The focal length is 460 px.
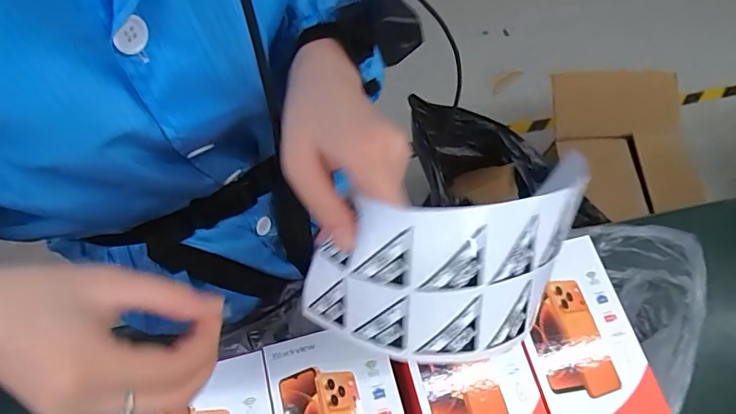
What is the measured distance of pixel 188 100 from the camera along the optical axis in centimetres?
28.0

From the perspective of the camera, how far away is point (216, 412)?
13.11 inches

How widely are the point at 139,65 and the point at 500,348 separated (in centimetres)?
24.9

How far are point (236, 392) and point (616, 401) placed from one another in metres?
0.28

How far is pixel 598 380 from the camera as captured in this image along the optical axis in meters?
0.36

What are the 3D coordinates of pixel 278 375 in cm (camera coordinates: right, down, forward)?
(-6.7, 12.6, 34.5)

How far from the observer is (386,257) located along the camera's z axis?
232 mm

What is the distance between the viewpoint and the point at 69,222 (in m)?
0.33

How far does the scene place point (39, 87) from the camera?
239 mm

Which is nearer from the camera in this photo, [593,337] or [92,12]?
[92,12]

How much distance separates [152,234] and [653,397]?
17.10 inches

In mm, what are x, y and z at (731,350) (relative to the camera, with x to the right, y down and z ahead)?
(530, 209, 678)

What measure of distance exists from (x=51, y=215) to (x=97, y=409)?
0.531 ft

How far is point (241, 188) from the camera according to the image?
1.433 ft

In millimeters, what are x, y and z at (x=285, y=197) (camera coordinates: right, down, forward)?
(-88, -10, 498)

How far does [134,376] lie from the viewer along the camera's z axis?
0.21 metres

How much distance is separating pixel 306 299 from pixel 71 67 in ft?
0.59

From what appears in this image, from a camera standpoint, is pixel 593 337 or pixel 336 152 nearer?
pixel 336 152

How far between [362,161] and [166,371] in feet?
0.45

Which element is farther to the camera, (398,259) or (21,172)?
(21,172)

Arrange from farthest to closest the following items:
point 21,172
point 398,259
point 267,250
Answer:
point 267,250 → point 21,172 → point 398,259

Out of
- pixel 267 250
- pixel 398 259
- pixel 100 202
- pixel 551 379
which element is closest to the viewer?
pixel 398 259

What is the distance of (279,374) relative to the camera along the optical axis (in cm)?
34.5
